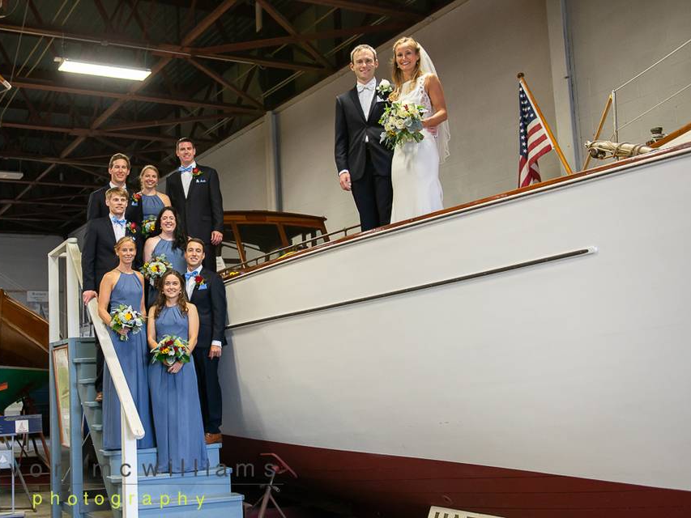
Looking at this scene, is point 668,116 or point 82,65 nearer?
point 668,116

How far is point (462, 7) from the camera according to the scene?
8893mm

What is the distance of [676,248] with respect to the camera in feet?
9.69

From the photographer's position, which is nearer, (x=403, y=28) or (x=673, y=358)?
(x=673, y=358)

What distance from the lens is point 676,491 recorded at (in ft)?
9.86

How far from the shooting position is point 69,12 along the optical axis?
11.4 m

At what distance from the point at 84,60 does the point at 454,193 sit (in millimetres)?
5584

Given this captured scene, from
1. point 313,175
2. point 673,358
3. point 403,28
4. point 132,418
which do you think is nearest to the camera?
point 673,358

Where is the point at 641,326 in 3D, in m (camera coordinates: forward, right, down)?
(3.04, 1.22, 0.28)

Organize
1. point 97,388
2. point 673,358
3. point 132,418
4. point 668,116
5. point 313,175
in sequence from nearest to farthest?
point 673,358 → point 132,418 → point 97,388 → point 668,116 → point 313,175

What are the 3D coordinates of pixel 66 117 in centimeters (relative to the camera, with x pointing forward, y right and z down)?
(1600, -607, -308)

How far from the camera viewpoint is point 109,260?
4.88m

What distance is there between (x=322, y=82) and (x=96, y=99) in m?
5.69

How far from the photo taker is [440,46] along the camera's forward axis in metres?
9.29

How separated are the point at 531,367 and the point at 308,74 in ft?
31.0

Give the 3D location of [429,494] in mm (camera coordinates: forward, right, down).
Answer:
(3999, 457, 1277)

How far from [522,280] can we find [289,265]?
166 centimetres

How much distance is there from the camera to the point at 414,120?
13.3ft

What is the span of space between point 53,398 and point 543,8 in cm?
613

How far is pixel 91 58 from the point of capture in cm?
1089

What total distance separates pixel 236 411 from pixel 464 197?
14.8ft

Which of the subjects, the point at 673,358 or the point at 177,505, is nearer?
the point at 673,358

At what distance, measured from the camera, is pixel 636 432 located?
3.08m
